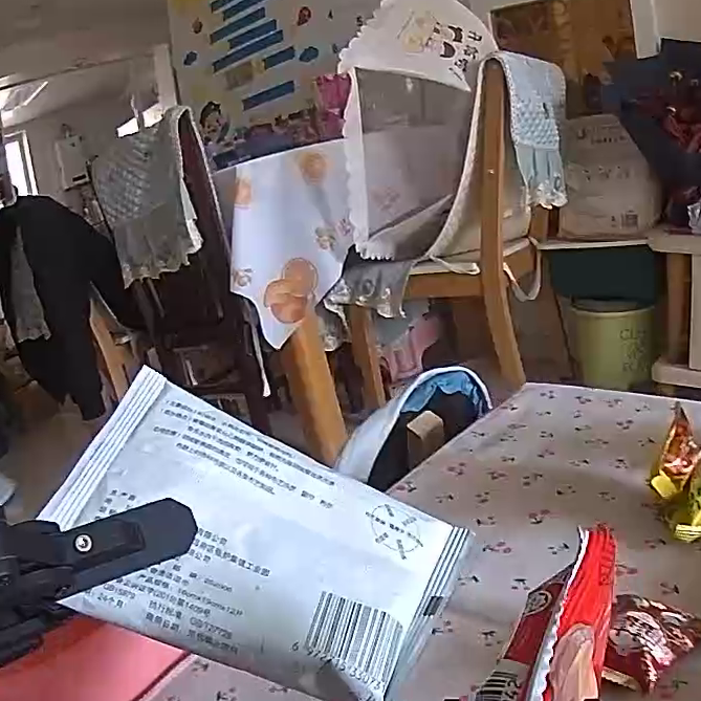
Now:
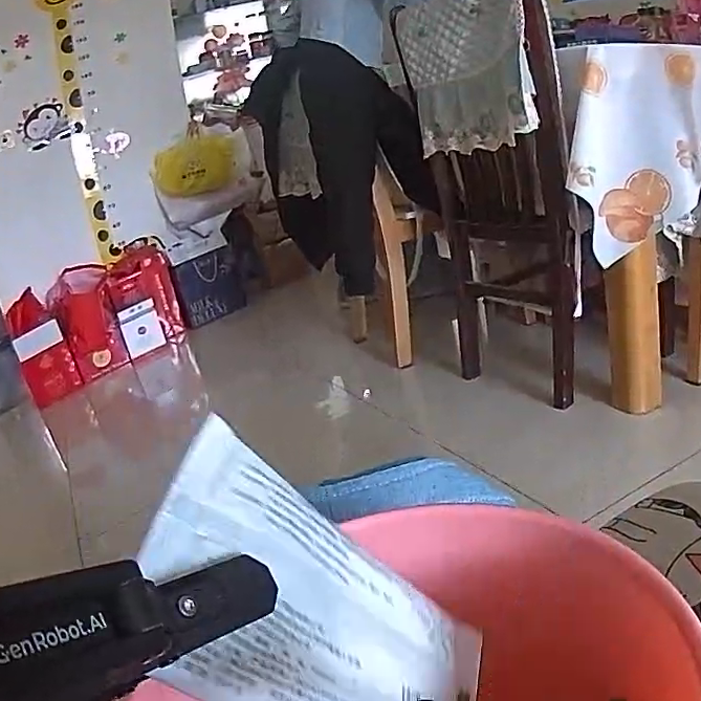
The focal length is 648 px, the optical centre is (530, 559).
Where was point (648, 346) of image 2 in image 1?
[327, 405]
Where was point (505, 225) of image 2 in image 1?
[201, 331]
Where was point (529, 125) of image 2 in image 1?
[195, 246]
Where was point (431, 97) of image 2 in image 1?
[123, 234]
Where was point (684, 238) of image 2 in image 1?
[345, 307]
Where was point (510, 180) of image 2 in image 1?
[196, 292]
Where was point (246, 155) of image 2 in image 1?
out of view
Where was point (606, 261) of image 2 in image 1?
[277, 343]
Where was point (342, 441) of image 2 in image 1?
hidden
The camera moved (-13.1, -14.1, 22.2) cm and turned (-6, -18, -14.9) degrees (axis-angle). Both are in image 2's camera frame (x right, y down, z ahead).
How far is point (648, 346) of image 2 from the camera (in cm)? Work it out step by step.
Same point in image 1: (327, 405)
Lens distortion: too large to triangulate
Estimated depth: about 124.9 cm
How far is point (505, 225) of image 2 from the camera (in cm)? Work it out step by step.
Same point in image 1: (201, 331)
Lens distortion: too large to triangulate
Estimated depth: about 122.7 cm
